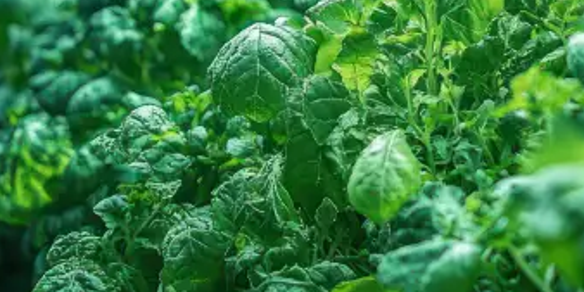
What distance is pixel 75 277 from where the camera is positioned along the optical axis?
3.37ft

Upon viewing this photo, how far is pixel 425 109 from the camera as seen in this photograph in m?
0.96

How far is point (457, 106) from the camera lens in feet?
3.14

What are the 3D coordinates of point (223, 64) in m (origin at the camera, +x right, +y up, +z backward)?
(-0.05, 0.06, -0.95)

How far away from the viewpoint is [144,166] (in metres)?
1.04

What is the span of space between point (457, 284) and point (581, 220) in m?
0.14

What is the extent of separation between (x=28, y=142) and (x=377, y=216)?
1.73 feet

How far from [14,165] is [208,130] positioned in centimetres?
26

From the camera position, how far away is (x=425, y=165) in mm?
973

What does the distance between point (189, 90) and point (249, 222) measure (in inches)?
8.2

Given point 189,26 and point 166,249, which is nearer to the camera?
point 166,249

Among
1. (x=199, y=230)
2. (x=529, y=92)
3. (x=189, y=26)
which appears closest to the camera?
(x=529, y=92)

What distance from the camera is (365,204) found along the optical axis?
0.81 m

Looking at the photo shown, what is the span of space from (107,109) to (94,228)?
0.47ft

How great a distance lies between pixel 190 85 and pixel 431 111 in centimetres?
35

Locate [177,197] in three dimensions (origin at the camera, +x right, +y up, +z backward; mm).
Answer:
(-97, -44, -1125)

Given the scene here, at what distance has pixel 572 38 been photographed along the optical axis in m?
0.78

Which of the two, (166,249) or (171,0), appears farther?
(171,0)

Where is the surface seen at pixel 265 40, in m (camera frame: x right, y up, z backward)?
(-0.02, 0.07, -0.95)

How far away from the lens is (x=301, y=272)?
93cm

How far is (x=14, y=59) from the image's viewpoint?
4.99 ft

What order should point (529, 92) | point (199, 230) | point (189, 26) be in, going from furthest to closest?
point (189, 26) > point (199, 230) > point (529, 92)
